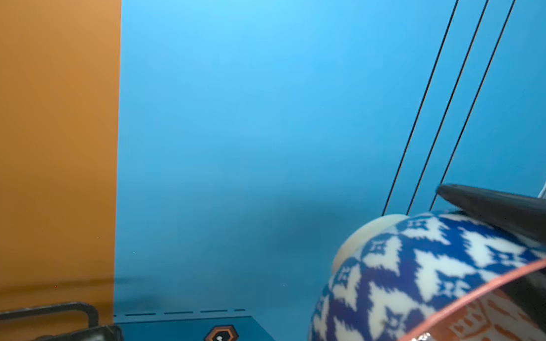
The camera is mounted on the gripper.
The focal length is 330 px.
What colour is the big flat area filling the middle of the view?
Light blue
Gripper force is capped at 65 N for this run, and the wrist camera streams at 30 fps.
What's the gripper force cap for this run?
65 N
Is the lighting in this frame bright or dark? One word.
Bright
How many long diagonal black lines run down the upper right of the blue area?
Three
Quick one: how much further out is point 42,222 than the bowl located at 404,290?
approximately 21.8 cm
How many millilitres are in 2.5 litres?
2500 ml
